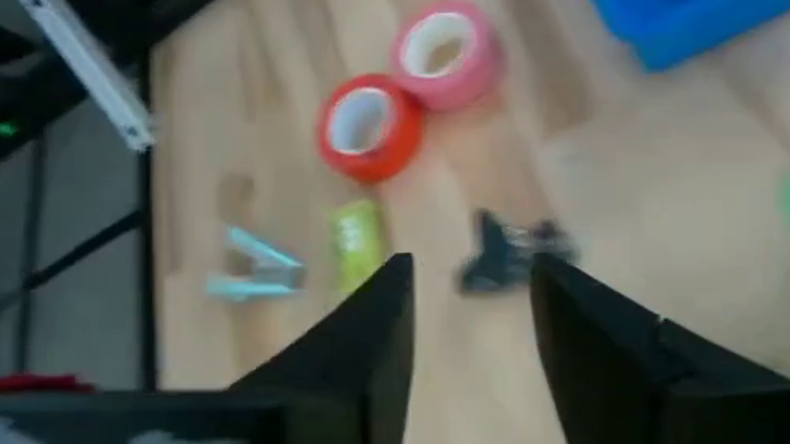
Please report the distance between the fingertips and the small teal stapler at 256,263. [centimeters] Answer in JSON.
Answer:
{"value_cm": 24.3}
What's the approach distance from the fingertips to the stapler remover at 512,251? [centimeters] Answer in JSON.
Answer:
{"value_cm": 13.1}
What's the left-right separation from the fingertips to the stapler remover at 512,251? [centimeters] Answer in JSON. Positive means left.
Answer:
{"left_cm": -2.6}
